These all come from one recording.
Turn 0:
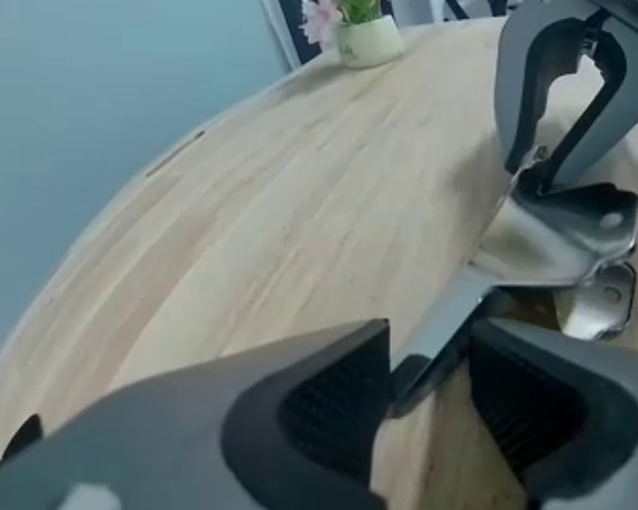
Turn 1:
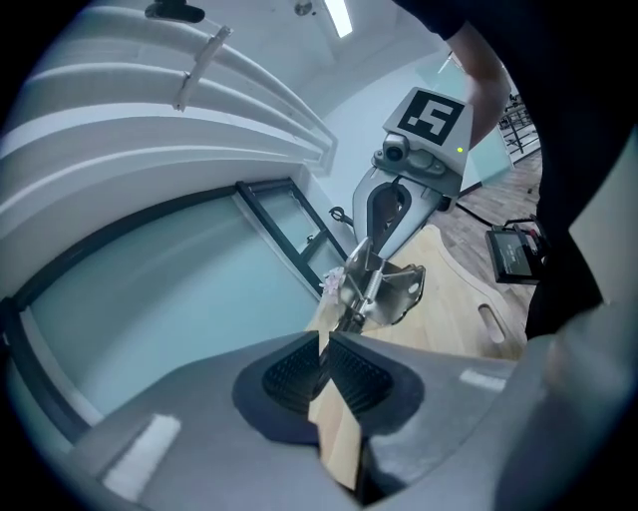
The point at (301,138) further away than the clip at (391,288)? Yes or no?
yes

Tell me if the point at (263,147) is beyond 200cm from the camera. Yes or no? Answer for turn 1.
no

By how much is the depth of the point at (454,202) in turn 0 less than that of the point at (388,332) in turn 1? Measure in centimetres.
26.3cm

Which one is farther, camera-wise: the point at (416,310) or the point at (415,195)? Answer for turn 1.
the point at (416,310)

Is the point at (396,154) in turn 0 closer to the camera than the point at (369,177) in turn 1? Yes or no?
no

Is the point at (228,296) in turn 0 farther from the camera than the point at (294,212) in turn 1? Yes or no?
no

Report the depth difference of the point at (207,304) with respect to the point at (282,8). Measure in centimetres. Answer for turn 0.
-66.4cm

